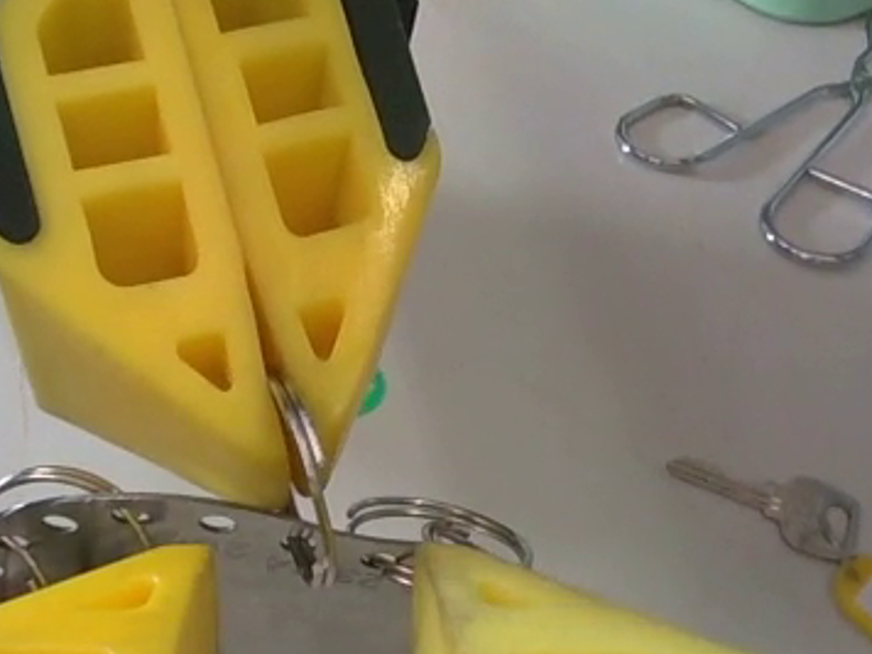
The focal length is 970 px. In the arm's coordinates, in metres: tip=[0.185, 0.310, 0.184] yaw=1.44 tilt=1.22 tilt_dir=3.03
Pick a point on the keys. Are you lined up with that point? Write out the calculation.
Keys: at (858, 557)
Spot straight below the gripper: below the picture
Error right in the picture: about 0.147 m
Error up in the picture: about 0.081 m
Picture right, in the arm's axes = (cos(yaw), sin(yaw)) = (cos(1.44), sin(1.44)) = (0.130, 0.991)
Picture up, in the arm's axes = (-sin(yaw), cos(yaw)) = (-0.991, 0.130)
Move = error right * picture right + error up * picture up = 0.147 * (0.130, 0.991) + 0.081 * (-0.991, 0.130) = (-0.061, 0.156) m
New position = tip + move = (0.185, 0.310) + (-0.061, 0.156) = (0.124, 0.466) m
Length of the move = sqrt((-0.061)^2 + 0.156^2) = 0.168 m
Lined up (within 0.02 m)? 0.168 >= 0.02, so no
